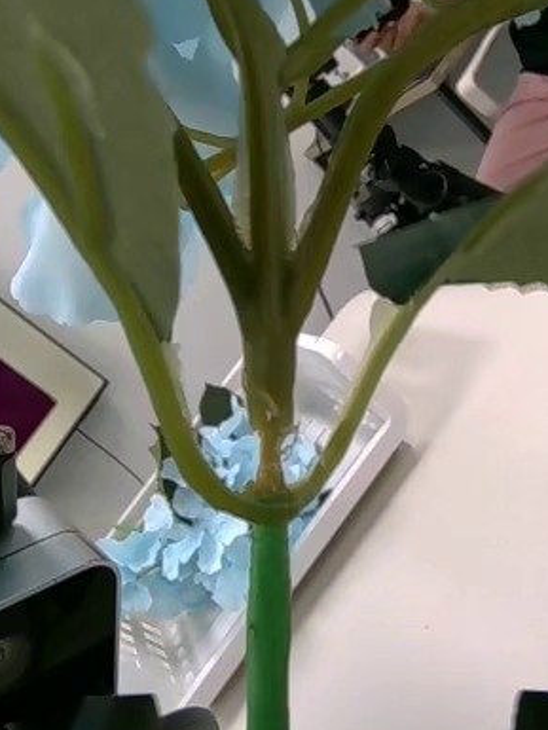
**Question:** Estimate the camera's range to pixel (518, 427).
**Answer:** 58.0 cm

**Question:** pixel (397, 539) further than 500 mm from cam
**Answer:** yep

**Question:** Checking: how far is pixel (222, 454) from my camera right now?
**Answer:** 68.7 cm

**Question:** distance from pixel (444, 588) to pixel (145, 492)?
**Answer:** 42.2 cm

